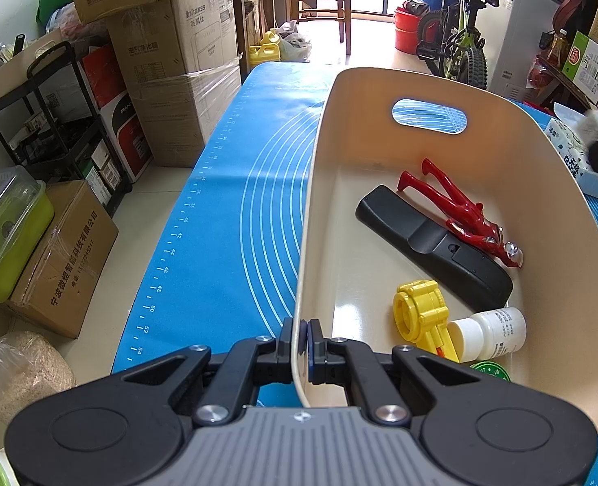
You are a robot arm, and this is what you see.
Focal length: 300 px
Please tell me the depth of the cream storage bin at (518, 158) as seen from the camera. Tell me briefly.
23.8 centimeters or so.
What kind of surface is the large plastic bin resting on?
It is resting on a blue mat printed with white lines and markings.
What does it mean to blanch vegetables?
Boil briefly, then cool in ice water.
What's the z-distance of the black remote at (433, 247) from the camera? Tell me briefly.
24.6 centimeters, roughly.
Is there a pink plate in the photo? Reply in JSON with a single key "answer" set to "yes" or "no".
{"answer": "no"}
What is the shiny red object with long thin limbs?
It looks like a red toy figure.
